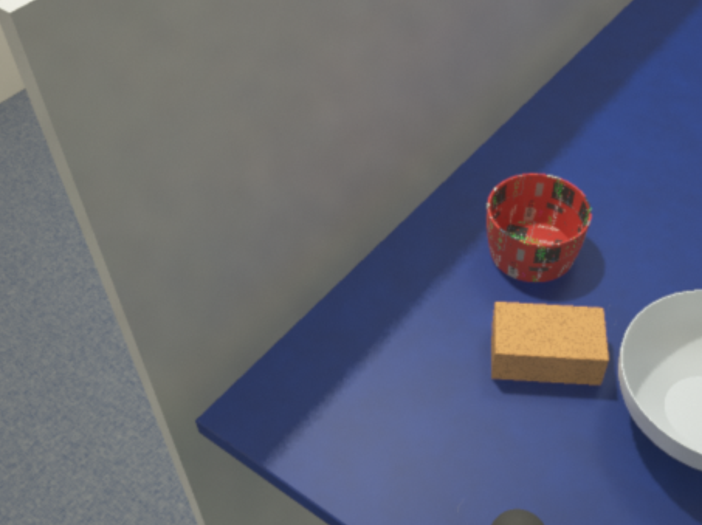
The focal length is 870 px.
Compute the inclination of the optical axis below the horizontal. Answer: ~47°.
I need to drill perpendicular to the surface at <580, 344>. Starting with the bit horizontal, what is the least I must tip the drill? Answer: ~90°.
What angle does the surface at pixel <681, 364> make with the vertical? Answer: ~63°.
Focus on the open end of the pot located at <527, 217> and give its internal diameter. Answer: ~12.5 cm.
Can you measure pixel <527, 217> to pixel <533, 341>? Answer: ~24.9 cm.
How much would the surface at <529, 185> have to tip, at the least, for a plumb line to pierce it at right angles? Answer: ~87°.
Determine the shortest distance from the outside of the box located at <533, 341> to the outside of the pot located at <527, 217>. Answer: ~7.0 cm.
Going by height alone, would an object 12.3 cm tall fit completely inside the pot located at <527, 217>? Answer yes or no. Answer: No.
